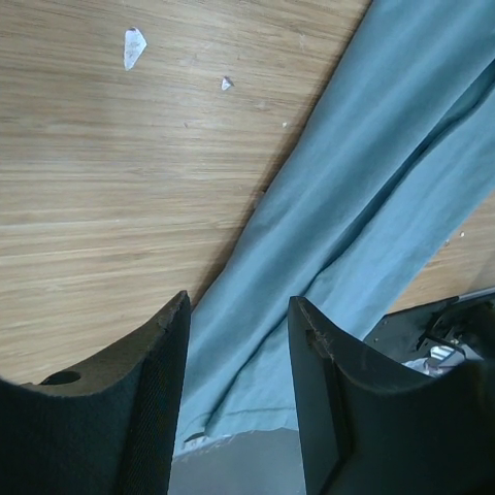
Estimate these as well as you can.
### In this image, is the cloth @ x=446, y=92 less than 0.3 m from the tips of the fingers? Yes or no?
yes

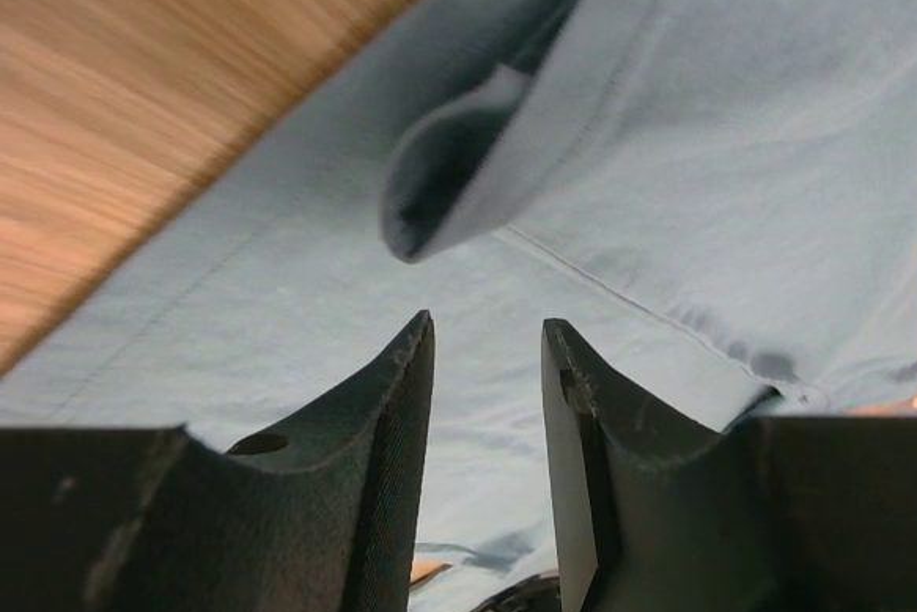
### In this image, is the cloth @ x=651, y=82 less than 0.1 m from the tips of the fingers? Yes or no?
yes

